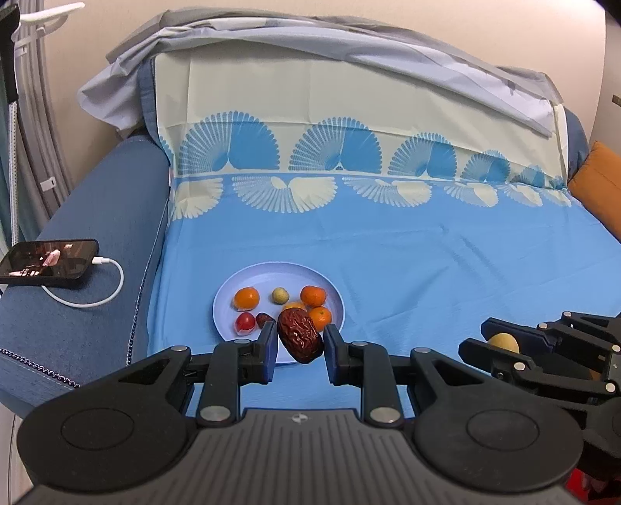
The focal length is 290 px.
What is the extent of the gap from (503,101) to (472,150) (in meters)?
0.25

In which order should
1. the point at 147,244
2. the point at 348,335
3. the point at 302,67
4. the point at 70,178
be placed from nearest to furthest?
the point at 348,335
the point at 147,244
the point at 302,67
the point at 70,178

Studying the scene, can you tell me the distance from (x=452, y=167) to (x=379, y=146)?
0.968ft

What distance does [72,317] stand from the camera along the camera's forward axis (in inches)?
9.25

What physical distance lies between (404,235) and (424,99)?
1.503ft

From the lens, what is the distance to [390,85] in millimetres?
684

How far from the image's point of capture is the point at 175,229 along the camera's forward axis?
1.924 ft

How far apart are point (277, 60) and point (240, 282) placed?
55.6 cm

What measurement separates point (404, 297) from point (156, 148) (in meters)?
0.66

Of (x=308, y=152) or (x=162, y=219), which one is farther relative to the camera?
(x=308, y=152)

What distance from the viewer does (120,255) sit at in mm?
356

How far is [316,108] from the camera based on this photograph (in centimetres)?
68.7

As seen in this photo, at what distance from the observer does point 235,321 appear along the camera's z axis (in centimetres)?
40.2

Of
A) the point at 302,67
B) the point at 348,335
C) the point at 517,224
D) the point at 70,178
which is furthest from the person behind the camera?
the point at 70,178

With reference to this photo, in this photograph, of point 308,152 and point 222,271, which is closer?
point 222,271

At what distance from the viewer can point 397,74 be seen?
666 millimetres

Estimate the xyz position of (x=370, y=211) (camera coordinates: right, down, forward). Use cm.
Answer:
(16.6, -11.9, 69.1)

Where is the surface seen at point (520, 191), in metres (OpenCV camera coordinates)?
(0.856, -0.266, 0.874)

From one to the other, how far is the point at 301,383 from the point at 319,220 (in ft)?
1.28

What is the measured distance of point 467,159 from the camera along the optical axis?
33.22 inches

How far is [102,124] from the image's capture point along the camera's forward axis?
0.72 meters

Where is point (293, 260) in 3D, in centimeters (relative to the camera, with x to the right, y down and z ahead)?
(-1.7, 0.2, 54.9)

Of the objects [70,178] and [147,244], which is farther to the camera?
[70,178]
